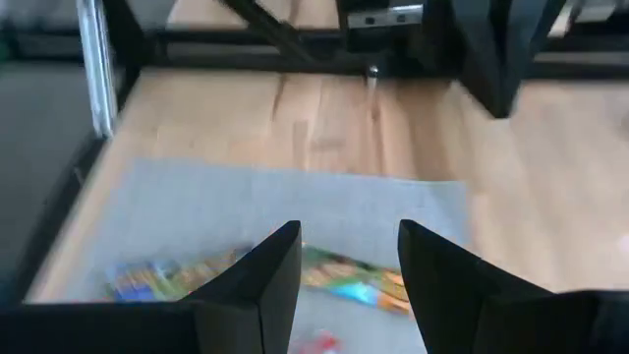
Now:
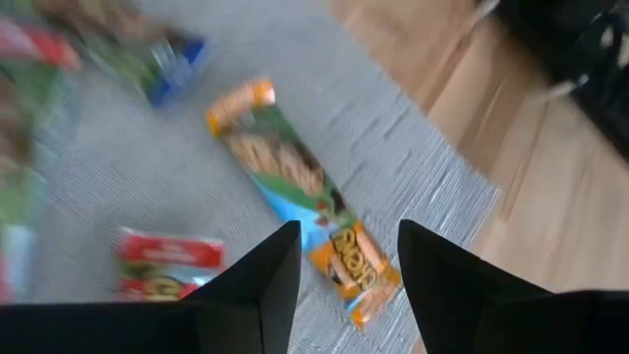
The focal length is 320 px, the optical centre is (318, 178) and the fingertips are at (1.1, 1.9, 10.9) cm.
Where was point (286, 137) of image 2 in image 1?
[323, 258]
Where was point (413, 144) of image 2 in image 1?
[391, 198]
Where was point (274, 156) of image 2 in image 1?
[322, 271]
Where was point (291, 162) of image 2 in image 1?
[334, 269]
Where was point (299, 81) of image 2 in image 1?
[308, 220]
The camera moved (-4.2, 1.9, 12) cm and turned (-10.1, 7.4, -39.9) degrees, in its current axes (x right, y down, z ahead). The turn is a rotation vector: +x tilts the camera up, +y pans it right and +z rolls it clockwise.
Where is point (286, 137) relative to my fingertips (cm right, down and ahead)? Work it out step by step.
Same point in image 1: (323, 258)
Lens distortion: small
With the camera's turn undone = (323, 258) rotated by (10.1, -7.4, 39.9) degrees = (252, 176)
Parallax in y = 176 − 137 = 39 px
Pixels from centre = 176 − 178 = -2 px
Depth = (focal length × move down − pixels from centre × move ahead) ÷ parallax = (320 × 1.9 − (-2) × 12) ÷ 39 = (608 − (-24)) ÷ 39 = 632 ÷ 39 = 16.2 cm
Right of the camera = (x − centre x) × depth ÷ focal length = (286 − 318) × 16.2 ÷ 320 = -1.6 cm
Down from the camera = (y − centre y) × depth ÷ focal length = (137 − 178) × 16.2 ÷ 320 = -2.1 cm
Offset = (right, down, depth) − fingertips = (-1.6, -2.1, 16.2) − (1.1, 1.9, 10.9) = (-2.7, -4.0, 5.3) cm
Between the fingers? no
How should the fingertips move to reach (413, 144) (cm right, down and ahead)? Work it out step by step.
Same point in image 1: (391, 198)
Lens distortion: small
With the camera's turn undone = (391, 198) rotated by (10.1, -7.4, 39.9) degrees = (341, 174)
Parallax in x = 341 − 413 = -72 px
Pixels from centre = 341 − 318 = 23 px
Depth = (focal length × move right − pixels from centre × move ahead) ÷ parallax = (320 × (-4.2) − 23 × 12) ÷ (-72) = (-1344 − 276) ÷ (-72) = -1620 ÷ (-72) = 22.5 cm
Right of the camera = (x − centre x) × depth ÷ focal length = (413 − 318) × 22.5 ÷ 320 = 6.7 cm
Down from the camera = (y − centre y) × depth ÷ focal length = (144 − 178) × 22.5 ÷ 320 = -2.4 cm
Offset = (right, down, depth) − fingertips = (6.7, -2.4, 22.5) − (1.1, 1.9, 10.9) = (5.6, -4.3, 11.6) cm
Between the fingers? no
